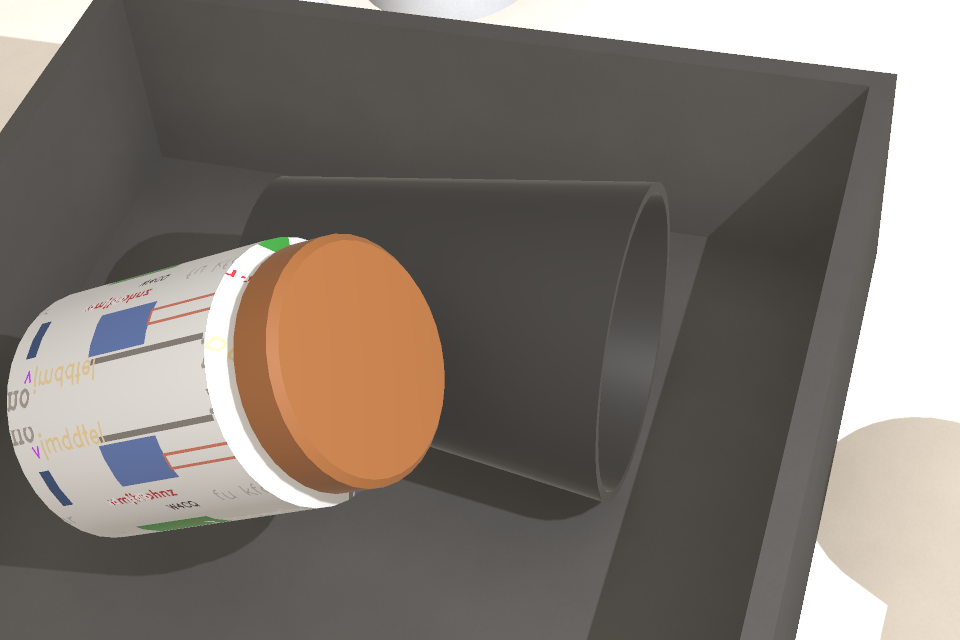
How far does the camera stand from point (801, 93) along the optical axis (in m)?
0.567

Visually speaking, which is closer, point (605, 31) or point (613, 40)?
point (613, 40)

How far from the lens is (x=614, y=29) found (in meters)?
0.707

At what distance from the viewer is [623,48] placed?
57.8 cm

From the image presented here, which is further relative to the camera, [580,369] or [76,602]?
[76,602]

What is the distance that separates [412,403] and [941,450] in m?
0.178

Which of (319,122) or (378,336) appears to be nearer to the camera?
(378,336)

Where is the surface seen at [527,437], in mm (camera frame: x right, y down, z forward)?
(13, 32, 502)

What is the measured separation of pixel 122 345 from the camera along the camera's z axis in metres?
0.464

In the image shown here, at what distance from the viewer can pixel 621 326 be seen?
1.871ft

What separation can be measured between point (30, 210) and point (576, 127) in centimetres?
17.5

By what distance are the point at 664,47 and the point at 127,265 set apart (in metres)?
0.195

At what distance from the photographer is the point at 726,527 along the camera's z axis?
21.17 inches

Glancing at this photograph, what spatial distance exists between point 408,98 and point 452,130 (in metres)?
0.018

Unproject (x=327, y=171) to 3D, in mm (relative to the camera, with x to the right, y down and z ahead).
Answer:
(-53, -52, 650)

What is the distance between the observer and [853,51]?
688 millimetres

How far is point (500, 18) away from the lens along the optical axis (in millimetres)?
717
